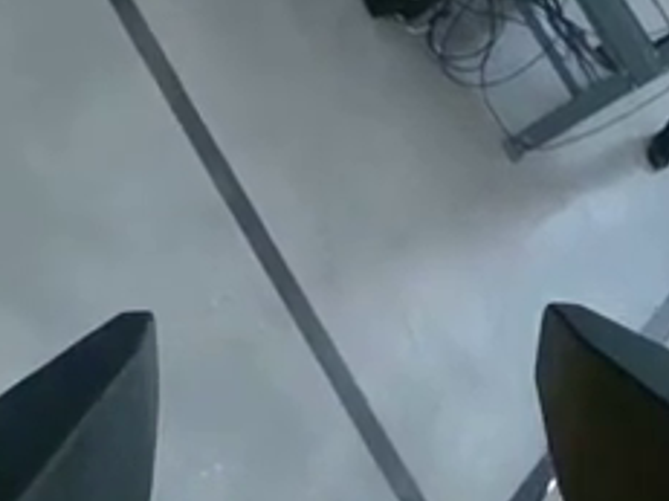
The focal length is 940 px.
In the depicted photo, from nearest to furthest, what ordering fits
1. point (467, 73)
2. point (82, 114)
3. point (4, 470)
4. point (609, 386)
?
point (4, 470)
point (609, 386)
point (82, 114)
point (467, 73)

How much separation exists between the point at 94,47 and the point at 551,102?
5.820 feet

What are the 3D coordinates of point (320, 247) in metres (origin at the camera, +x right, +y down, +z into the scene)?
(-0.039, -0.011, 2.253)

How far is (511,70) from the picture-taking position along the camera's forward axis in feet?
10.528

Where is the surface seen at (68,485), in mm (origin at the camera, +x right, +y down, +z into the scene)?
(-20, 17, 70)

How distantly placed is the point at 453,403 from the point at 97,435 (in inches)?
92.08

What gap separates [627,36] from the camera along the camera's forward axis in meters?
2.782

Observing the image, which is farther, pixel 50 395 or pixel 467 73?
pixel 467 73

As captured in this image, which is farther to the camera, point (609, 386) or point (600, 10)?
point (600, 10)

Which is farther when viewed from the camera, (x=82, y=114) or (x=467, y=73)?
(x=467, y=73)

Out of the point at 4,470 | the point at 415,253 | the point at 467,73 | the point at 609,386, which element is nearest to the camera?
the point at 4,470

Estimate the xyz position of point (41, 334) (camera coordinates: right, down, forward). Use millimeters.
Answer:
(-518, 147, 1637)

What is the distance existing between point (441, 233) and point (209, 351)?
3.196ft

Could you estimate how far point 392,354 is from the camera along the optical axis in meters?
2.281

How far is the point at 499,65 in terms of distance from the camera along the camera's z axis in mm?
3177

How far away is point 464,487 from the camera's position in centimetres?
226.6

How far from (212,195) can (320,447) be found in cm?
58.6

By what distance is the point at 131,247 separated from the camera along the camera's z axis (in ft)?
6.080

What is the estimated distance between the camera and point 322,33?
2646 mm

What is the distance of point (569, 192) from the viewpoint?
3298 millimetres

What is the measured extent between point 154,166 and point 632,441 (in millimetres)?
1952

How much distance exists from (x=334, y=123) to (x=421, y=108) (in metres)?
0.445

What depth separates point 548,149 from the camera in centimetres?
332.5
